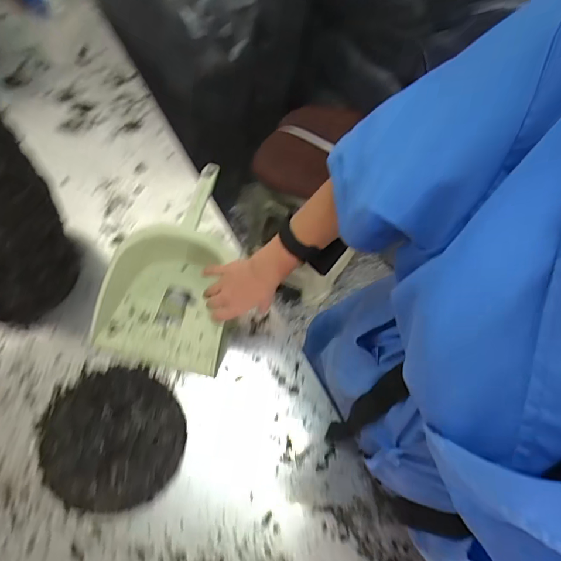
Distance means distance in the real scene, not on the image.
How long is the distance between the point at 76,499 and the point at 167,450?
13.4cm

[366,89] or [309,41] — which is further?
[366,89]

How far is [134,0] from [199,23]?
159mm

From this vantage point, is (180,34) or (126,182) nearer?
(126,182)

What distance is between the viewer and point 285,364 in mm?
692

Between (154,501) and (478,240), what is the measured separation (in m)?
0.58

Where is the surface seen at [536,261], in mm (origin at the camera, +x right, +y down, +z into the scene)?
(133, -10, 211)

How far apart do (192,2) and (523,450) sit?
1132 mm

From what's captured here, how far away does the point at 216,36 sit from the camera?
1.09m

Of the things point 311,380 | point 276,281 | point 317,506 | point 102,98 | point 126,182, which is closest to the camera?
point 276,281

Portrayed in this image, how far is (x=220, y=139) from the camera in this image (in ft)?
4.41

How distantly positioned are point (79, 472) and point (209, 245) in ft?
1.29

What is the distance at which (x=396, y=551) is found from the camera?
57.4 centimetres

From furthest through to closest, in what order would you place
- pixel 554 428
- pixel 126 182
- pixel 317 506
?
pixel 126 182 > pixel 317 506 > pixel 554 428

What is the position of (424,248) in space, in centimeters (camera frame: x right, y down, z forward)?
(10.2, -2.3, 29.0)

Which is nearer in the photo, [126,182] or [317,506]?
[317,506]

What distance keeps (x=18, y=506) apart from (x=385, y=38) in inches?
47.90

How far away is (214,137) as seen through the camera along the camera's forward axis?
1.34 metres

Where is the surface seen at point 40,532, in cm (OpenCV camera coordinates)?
(-33.9, 35.6, 57.5)

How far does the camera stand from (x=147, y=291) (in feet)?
2.44

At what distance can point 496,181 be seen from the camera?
227 mm

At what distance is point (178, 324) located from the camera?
2.365 ft

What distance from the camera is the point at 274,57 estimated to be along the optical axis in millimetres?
1182
